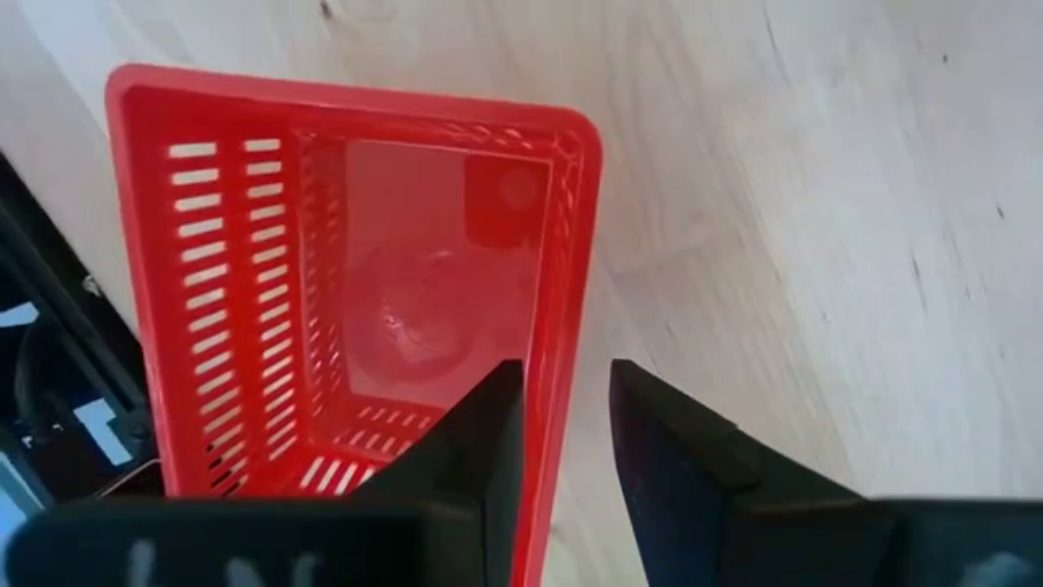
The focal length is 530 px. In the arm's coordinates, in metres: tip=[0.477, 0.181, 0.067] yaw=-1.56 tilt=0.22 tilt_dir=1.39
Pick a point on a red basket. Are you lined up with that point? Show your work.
Red basket: at (360, 220)
Going straight down, the gripper lands at: (595, 286)
Gap right in the image ≈ -0.080 m
Gap up in the image ≈ 0.018 m
Image right, in the arm's axes = (cos(yaw), sin(yaw)) = (cos(-1.56), sin(-1.56)) = (0.011, -1.000)
Image up, in the arm's axes = (-sin(yaw), cos(yaw)) = (1.000, 0.011)
Move = gap right · image right + gap up · image up = -0.080 · (0.011, -1.000) + 0.018 · (1.000, 0.011) = (0.017, 0.080) m
Target = tip + move = (0.477, 0.181) + (0.017, 0.080) = (0.494, 0.261) m
Distance to move = √(0.017² + 0.080²) = 0.082 m
Lined up (within 0.02 m)? 0.082 ≥ 0.02, so no
